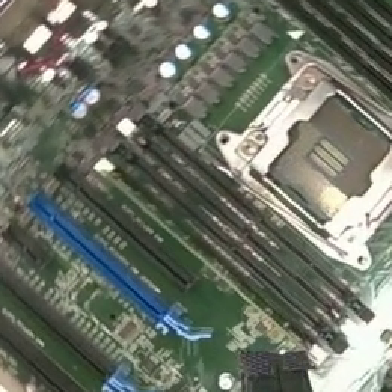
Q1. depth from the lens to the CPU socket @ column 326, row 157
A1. 30.0 centimeters

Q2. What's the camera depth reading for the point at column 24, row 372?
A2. 31.8 centimeters

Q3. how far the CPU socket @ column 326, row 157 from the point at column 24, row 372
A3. 19.0 centimeters

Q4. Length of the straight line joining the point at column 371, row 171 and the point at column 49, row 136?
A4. 16.8 centimeters

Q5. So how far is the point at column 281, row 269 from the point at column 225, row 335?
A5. 4.5 centimeters

